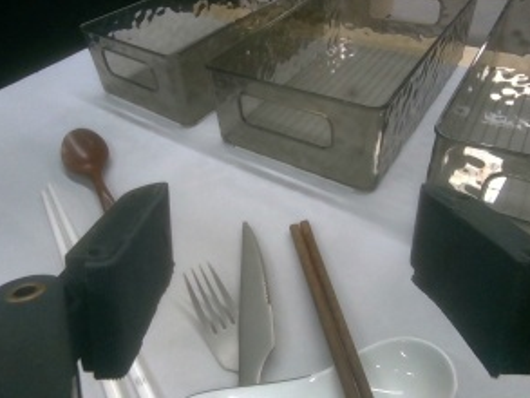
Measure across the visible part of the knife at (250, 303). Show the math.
Real size ≈ 1.9 cm
Opposite edges: (239, 303), (270, 303)
Size in pixels = 270 - 239 = 31 px
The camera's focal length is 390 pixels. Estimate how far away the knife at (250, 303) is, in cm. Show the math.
Distance from the camera = focal length * real size / size in pixels = 390 * 1.9 / 31 = 23.9 cm
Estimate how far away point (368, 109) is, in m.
0.252
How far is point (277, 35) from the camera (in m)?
0.391
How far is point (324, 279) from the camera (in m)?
0.242
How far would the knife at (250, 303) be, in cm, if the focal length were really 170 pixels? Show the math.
Distance from the camera = focal length * real size / size in pixels = 170 * 1.9 / 31 = 10.4 cm
